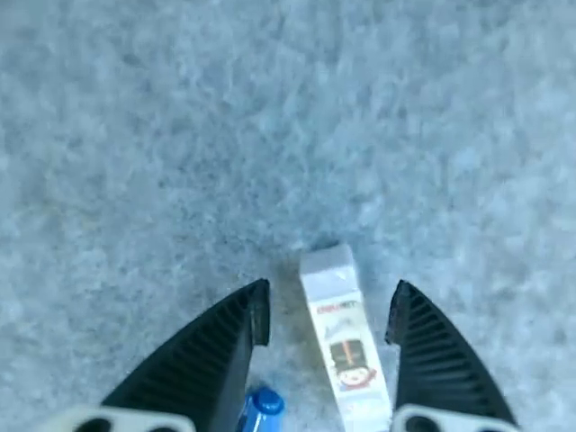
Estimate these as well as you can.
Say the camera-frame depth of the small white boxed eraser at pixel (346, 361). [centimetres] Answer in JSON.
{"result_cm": 12.2}
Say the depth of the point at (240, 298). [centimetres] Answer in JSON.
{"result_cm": 11.4}
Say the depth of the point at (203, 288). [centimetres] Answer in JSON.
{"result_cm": 12.9}
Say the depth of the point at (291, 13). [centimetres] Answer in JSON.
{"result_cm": 10.8}
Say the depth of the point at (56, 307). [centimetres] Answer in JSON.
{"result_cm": 13.0}
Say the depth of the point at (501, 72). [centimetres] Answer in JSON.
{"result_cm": 11.4}
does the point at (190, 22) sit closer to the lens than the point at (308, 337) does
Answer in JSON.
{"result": true}
